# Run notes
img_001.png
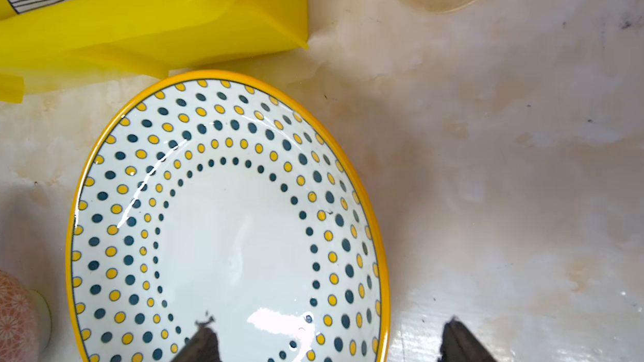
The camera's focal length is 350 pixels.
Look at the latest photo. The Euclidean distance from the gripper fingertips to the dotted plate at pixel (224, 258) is 0.14 m.
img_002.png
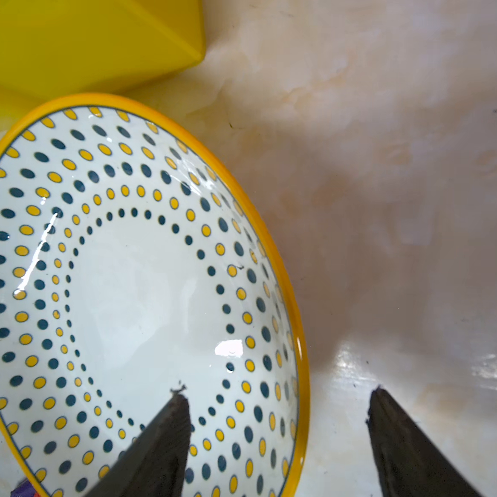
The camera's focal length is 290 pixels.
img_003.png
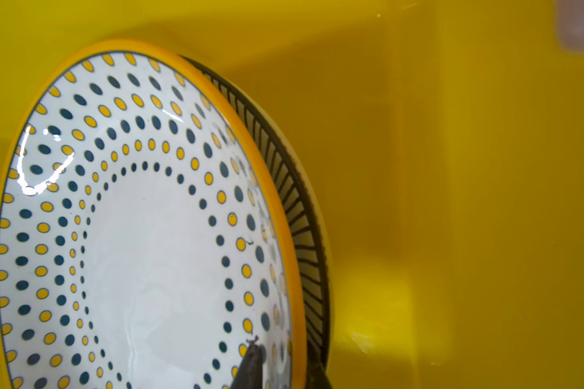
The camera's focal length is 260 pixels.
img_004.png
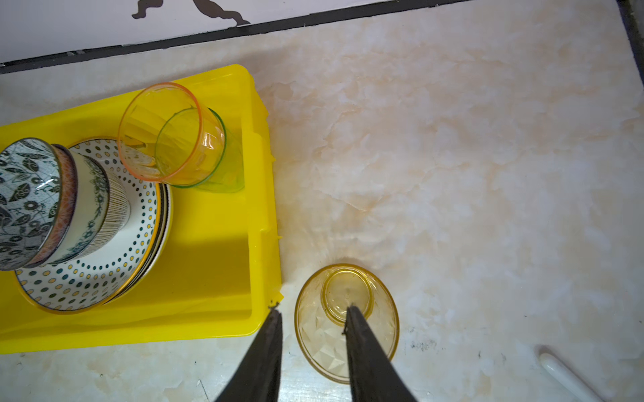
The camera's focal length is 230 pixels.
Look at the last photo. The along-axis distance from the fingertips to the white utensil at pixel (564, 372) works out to 0.05 m.
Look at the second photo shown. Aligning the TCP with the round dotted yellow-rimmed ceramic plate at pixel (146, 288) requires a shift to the left.
